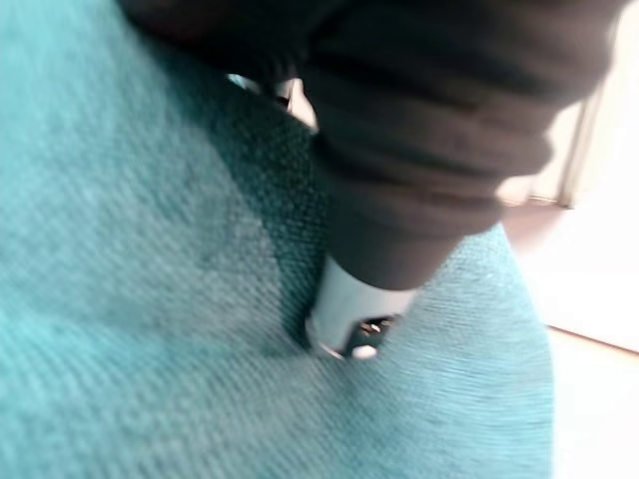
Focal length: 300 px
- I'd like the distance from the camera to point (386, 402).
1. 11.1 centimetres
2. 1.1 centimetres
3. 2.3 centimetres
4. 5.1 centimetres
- 1
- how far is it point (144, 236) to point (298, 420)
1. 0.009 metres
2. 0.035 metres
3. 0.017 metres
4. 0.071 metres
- 4
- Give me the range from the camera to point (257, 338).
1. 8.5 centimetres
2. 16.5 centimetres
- 1
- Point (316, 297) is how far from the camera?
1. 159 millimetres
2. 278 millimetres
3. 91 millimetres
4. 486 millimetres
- 3
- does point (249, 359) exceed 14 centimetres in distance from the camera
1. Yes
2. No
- 2
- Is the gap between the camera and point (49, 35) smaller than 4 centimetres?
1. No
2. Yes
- 1
